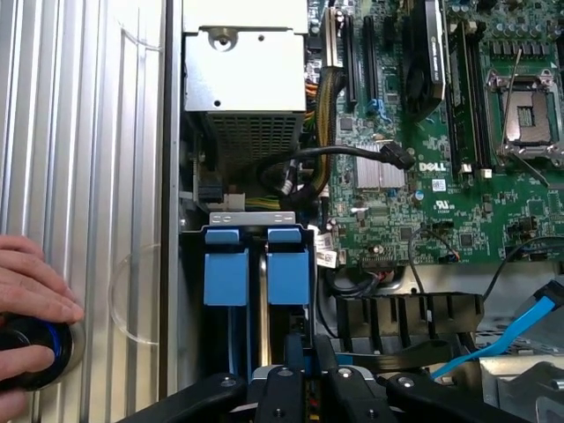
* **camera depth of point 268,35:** 18.4 cm
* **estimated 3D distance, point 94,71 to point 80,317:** 24.5 cm
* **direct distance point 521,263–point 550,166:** 10.0 cm
